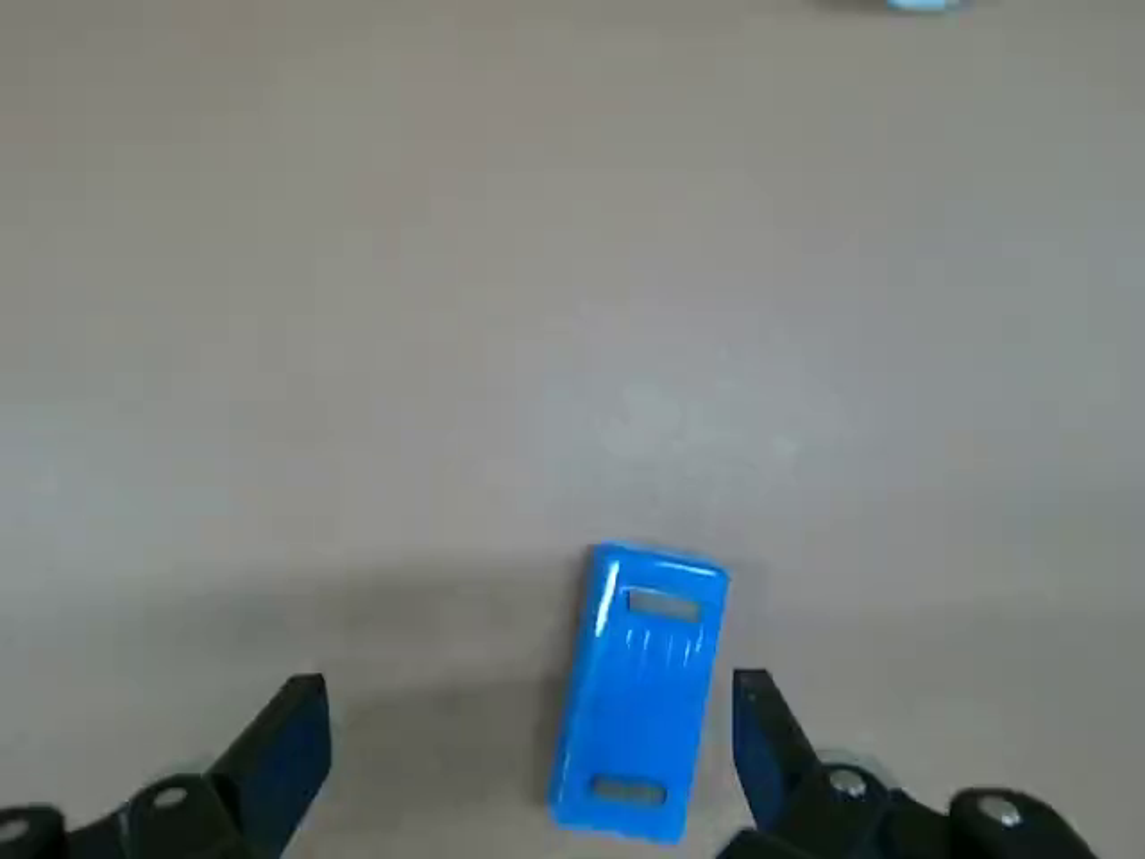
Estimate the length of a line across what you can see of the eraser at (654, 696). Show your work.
Physical size ≈ 5.5 cm
Edges: (567, 681), (706, 706)
Apparent size = sqrt((706 - 567)^2 + (706 - 681)^2) = 141 px
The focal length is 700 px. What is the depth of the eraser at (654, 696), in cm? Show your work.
Distance = focal length * physical size / apparent size = 700 * 5.5 / 141 = 27.3 cm
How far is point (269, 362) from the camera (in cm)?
30.8
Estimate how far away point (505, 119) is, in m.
0.324
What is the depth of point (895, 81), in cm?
33.4
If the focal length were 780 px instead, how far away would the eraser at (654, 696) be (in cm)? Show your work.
Distance = focal length * physical size / apparent size = 780 * 5.5 / 141 = 30.4 cm
